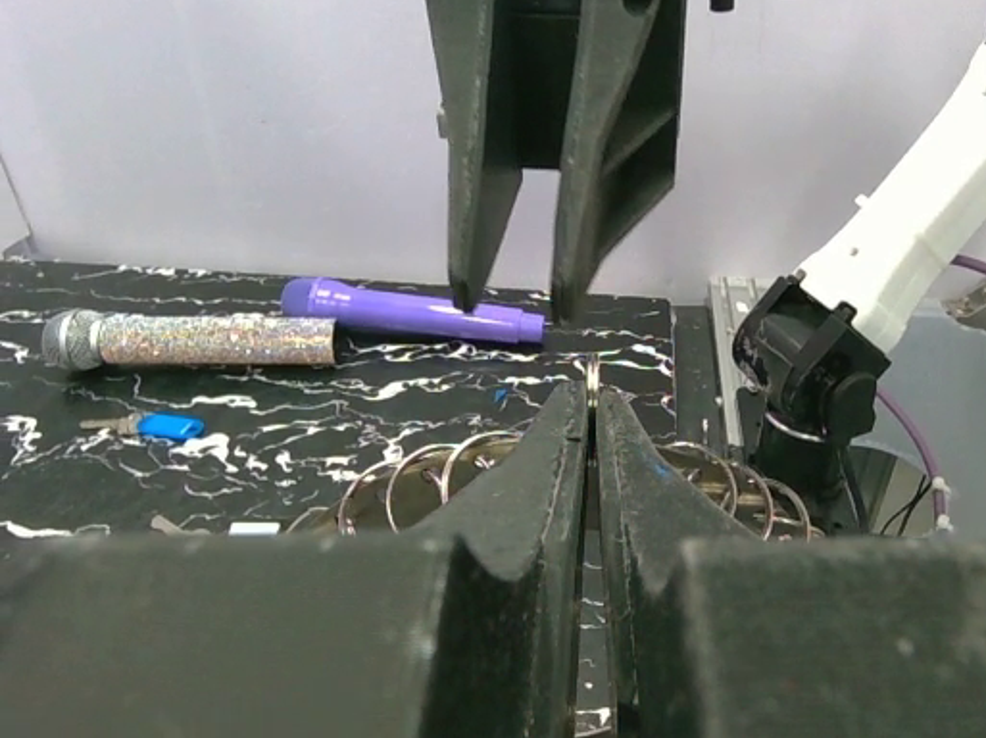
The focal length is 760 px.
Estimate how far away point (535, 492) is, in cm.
9.2
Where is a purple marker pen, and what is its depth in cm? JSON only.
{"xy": [416, 308], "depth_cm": 67.1}
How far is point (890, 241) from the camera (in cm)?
44.4
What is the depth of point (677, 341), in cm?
72.2
